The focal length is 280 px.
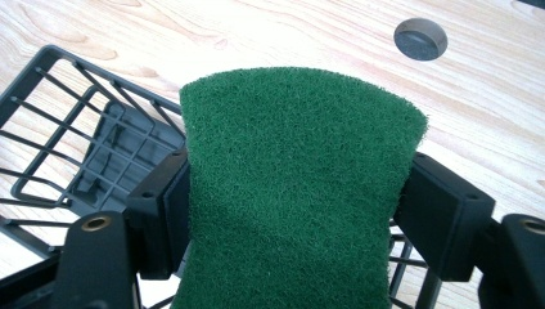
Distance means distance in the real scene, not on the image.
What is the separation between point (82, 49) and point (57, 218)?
6.62 inches

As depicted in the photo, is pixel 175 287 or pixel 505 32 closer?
pixel 175 287

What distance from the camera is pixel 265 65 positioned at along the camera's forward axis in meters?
0.266

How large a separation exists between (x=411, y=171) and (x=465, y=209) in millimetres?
19

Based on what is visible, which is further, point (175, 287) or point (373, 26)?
point (373, 26)

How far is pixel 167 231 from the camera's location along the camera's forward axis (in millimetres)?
69

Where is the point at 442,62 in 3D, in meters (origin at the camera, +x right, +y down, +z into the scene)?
(0.160, -0.086, 0.260)

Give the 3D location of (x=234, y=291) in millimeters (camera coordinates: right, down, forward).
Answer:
(-10, 37, 75)

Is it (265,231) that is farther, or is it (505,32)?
(505,32)

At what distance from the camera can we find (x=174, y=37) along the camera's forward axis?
281 millimetres

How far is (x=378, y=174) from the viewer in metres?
0.075

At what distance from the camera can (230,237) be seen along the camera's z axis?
0.075 meters

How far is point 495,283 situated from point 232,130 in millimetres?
70

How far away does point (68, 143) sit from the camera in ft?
0.825

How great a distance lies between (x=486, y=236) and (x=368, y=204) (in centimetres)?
2.7

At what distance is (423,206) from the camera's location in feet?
0.255

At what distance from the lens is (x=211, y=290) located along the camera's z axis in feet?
0.247

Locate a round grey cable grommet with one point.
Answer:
[419, 39]
